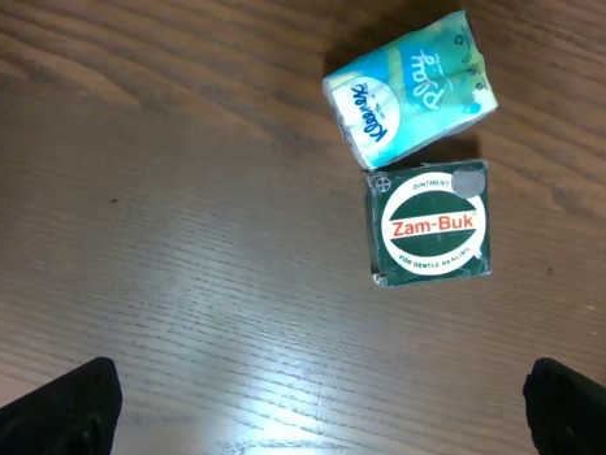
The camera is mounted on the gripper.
Provide the 3D position vector of the teal tissue pack in the camera's frame, axes x right, y down, z forward, in centimeters. (4.4, -6.7, 20.2)
